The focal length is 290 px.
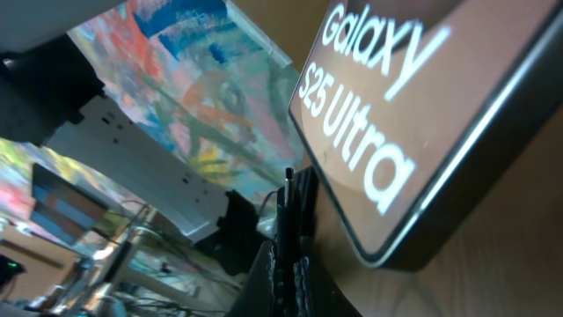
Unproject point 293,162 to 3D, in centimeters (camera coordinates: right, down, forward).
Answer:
(5.8, 2.1, 113.7)

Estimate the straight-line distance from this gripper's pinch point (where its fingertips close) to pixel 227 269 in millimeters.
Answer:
320

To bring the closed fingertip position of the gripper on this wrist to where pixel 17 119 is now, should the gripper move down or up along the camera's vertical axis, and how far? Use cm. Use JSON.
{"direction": "up", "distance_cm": 6.7}

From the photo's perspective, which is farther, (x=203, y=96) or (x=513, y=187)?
(x=203, y=96)

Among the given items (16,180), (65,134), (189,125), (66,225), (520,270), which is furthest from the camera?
(16,180)

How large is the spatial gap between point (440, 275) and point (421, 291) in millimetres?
25

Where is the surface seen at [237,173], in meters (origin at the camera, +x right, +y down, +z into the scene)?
(-0.188, 0.076, 1.290)

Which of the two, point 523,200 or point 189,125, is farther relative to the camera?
point 189,125

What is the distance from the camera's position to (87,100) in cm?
28.8

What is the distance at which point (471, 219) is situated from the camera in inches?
11.58

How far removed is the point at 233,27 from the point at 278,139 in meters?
0.422

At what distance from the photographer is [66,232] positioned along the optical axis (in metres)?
2.050

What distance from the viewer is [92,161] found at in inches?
11.07

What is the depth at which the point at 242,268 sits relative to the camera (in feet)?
1.261

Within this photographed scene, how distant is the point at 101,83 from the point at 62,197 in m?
1.587

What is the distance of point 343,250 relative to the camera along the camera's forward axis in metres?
0.401

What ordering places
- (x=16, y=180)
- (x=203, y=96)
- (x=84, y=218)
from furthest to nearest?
(x=16, y=180)
(x=84, y=218)
(x=203, y=96)

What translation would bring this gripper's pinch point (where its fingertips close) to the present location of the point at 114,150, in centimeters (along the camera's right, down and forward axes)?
(-16.9, -4.2, 19.9)

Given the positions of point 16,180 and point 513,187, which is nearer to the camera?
point 513,187

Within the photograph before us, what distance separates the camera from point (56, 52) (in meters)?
0.275

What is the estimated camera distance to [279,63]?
828 millimetres

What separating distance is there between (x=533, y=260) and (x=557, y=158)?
10.4 centimetres

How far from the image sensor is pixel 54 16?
0.746 ft

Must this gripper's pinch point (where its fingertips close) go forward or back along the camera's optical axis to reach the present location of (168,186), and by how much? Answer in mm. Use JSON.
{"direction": "forward", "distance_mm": 230}

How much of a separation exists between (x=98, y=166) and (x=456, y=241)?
373 millimetres

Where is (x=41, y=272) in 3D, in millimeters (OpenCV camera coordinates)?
(-2829, 1377, 3375)

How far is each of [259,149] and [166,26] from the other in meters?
0.526
